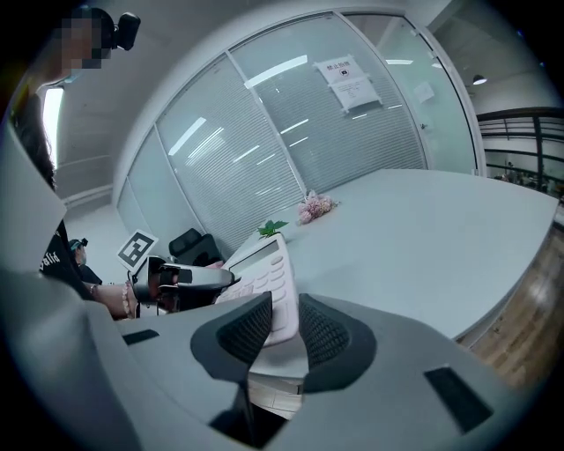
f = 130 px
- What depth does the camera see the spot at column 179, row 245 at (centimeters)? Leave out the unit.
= 113.4
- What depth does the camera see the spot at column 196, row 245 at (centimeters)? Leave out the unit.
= 113.4
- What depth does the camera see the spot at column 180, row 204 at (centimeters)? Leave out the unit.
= 127.1
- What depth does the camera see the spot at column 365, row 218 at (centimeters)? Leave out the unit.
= 34.3
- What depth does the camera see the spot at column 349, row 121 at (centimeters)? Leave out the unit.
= 78.7
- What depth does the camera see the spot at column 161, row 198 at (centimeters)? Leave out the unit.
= 129.3
